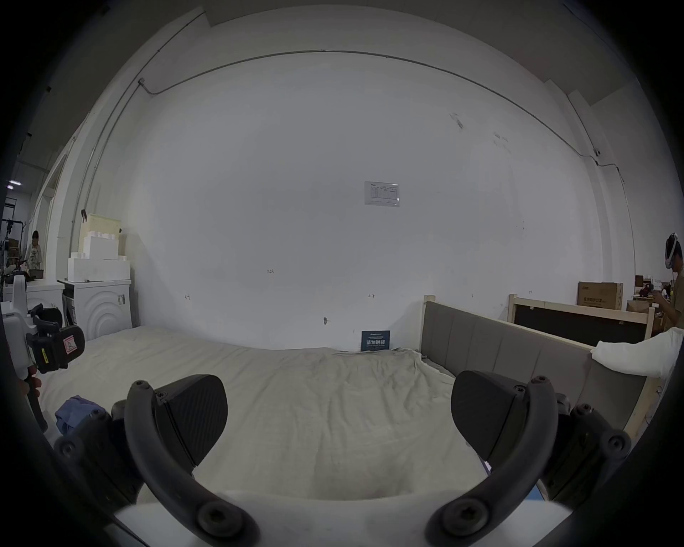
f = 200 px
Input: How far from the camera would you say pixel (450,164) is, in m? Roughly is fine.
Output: Its depth is about 1.21 m.
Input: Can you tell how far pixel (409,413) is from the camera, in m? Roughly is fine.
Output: I'd estimate 0.52 m.
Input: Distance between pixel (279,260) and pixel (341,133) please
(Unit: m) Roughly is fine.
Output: 0.96 m or so.
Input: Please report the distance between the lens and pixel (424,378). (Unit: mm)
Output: The depth is 724 mm.
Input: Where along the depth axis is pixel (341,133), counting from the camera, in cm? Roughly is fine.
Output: Looks like 118 cm.
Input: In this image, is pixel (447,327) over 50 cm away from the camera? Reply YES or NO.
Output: YES
